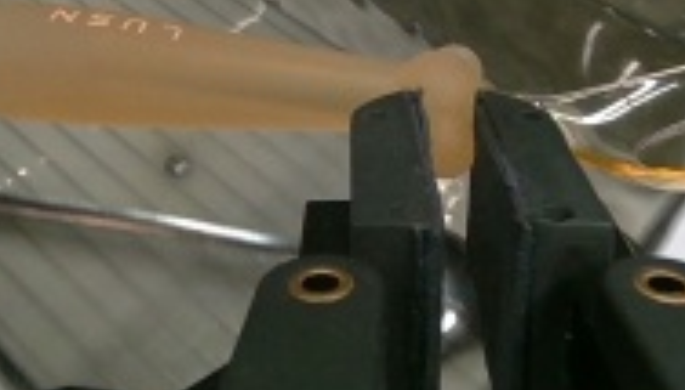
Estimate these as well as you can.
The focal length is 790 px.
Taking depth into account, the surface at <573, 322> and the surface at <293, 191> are 17.5 centimeters apart.
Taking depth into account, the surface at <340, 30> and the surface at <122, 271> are 11.3 centimeters apart.
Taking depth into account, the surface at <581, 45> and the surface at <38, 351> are 16.5 centimeters apart.
